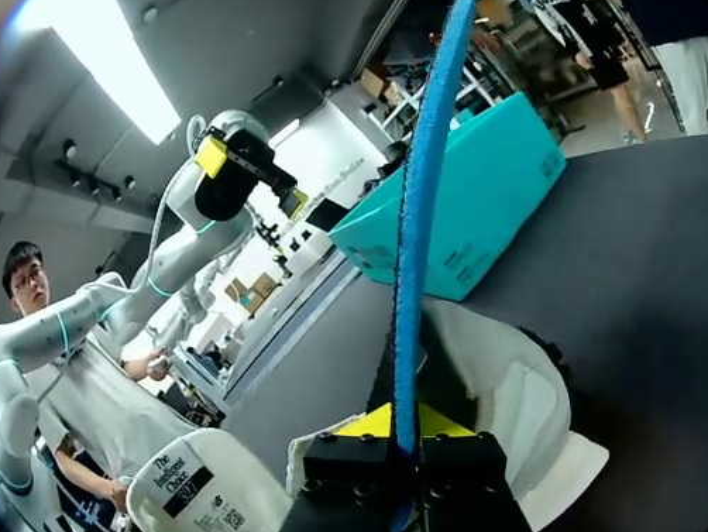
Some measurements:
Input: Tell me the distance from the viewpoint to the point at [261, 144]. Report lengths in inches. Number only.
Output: 12.8
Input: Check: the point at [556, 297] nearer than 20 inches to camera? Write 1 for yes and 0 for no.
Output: 1
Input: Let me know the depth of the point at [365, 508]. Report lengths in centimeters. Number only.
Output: 5.6
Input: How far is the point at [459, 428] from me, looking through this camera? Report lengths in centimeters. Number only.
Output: 8.2
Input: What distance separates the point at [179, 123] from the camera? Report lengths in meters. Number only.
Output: 3.204
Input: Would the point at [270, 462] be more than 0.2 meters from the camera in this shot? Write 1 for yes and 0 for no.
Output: 1
